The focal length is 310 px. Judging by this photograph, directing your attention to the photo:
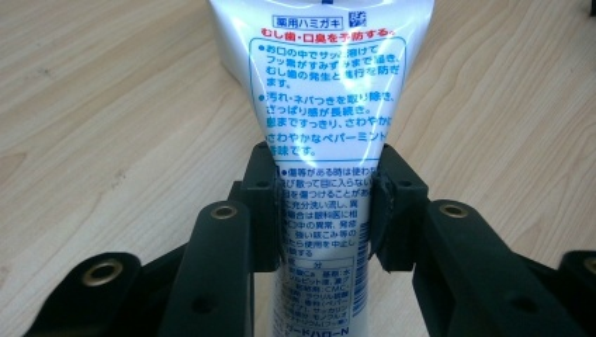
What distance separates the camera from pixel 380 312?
0.184 meters

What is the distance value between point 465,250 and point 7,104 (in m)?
0.304

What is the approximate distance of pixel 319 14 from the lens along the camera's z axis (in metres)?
0.084

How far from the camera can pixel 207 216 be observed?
0.241 ft

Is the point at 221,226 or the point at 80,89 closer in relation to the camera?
the point at 221,226

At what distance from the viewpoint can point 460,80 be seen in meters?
0.263

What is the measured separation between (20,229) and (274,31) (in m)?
0.211

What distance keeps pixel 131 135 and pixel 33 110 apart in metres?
0.077

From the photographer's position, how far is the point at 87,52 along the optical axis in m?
0.249

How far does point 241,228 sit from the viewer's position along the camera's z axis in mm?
70

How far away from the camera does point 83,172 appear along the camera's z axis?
0.207 metres

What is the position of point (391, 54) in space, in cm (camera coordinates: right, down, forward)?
(2.6, -3.2, 8.6)

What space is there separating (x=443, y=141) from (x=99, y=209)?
0.821 feet

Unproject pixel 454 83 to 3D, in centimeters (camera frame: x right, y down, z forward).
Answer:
(13.5, -7.4, 26.2)

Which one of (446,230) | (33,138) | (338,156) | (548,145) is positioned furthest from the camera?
(548,145)

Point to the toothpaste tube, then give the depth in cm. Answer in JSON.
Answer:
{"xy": [326, 106], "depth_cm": 8.8}

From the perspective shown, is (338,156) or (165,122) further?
(165,122)

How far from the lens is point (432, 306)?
72mm
